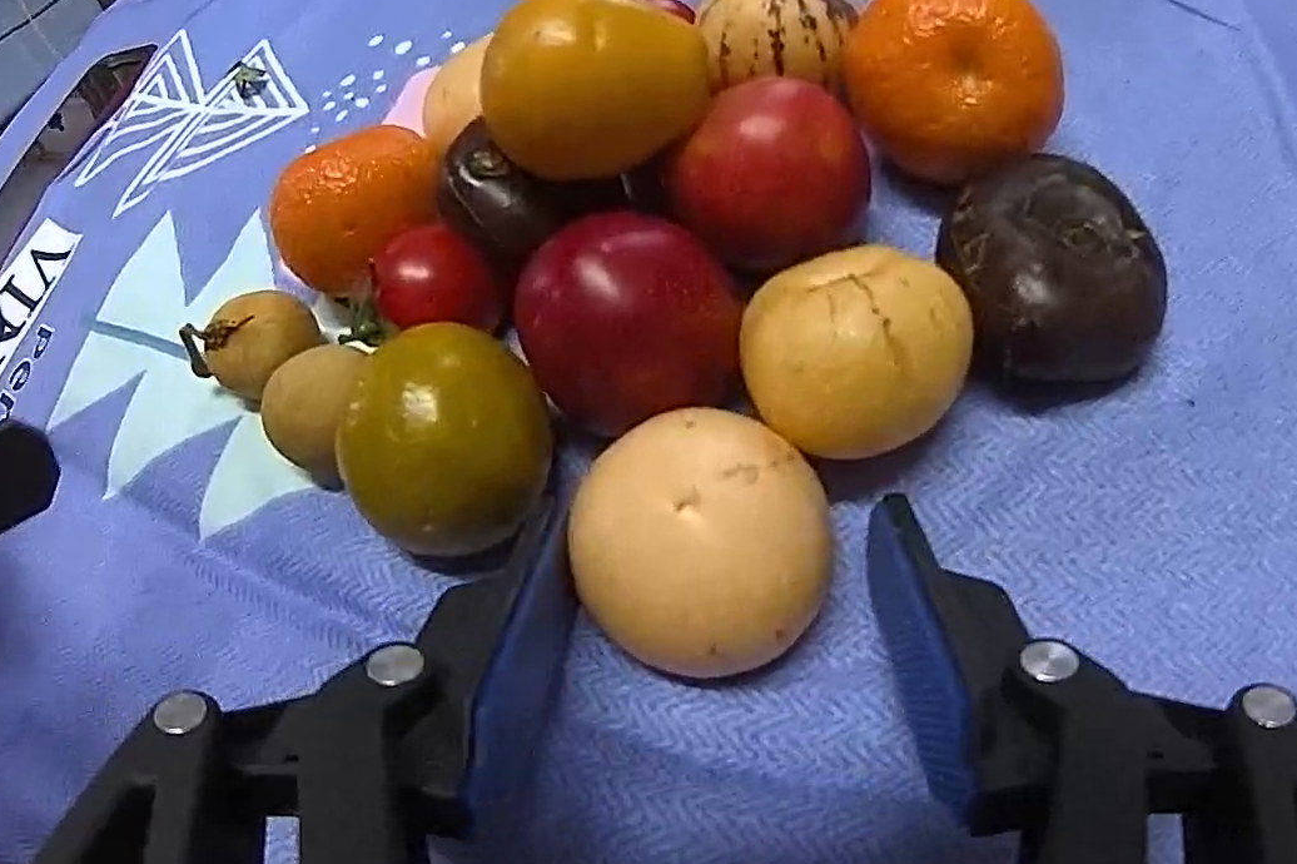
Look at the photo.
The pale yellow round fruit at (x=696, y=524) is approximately 3.9 cm in width.
